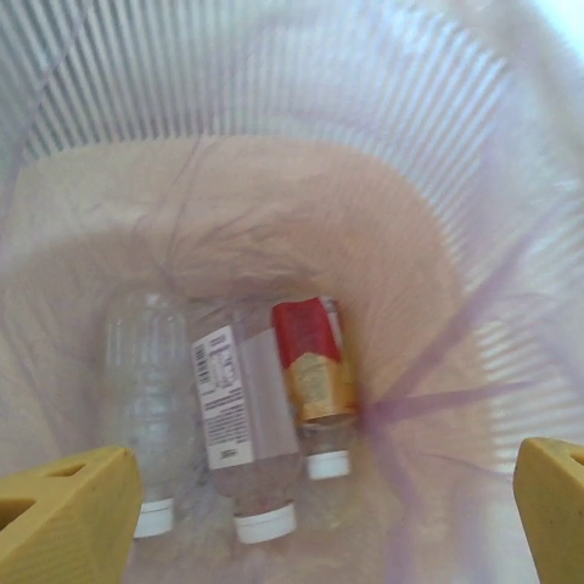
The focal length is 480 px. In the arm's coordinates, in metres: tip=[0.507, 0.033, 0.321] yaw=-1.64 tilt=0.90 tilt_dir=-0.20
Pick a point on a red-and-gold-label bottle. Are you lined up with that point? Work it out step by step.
Red-and-gold-label bottle: pixel (314, 359)
Spot straight below the gripper: (258, 494)
Gap right in the image ≈ 0.035 m
Gap up in the image ≈ 0.091 m
Image right, in the arm's axes = (cos(yaw), sin(yaw)) = (cos(-1.64), sin(-1.64)) = (-0.069, -0.998)
Image up, in the arm's axes = (-sin(yaw), cos(yaw)) = (0.998, -0.069)
Move = gap right · image right + gap up · image up = 0.035 · (-0.069, -0.998) + 0.091 · (0.998, -0.069) = (0.088, -0.041) m
New position = tip + move = (0.507, 0.033) + (0.088, -0.041) = (0.595, -0.008) m
Length of the move = √(0.088² + (-0.041)²) = 0.097 m
Lined up (within 0.02 m)? 0.097 ≥ 0.02, so no
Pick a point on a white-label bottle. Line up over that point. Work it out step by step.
White-label bottle: pixel (226, 402)
Spot straight below the gripper: (258, 494)
Gap right in the image ≈ -0.025 m
Gap up in the image ≈ 0.060 m
Image right, in the arm's axes = (cos(yaw), sin(yaw)) = (cos(-1.64), sin(-1.64)) = (-0.069, -0.998)
Image up, in the arm's axes = (-sin(yaw), cos(yaw)) = (0.998, -0.069)
Move = gap right · image right + gap up · image up = -0.025 · (-0.069, -0.998) + 0.060 · (0.998, -0.069) = (0.062, 0.021) m
New position = tip + move = (0.507, 0.033) + (0.062, 0.021) = (0.569, 0.054) m
Length of the move = √(0.062² + 0.021²) = 0.065 m
Lined up already (within 0.02 m)? 0.065 ≥ 0.02, so no
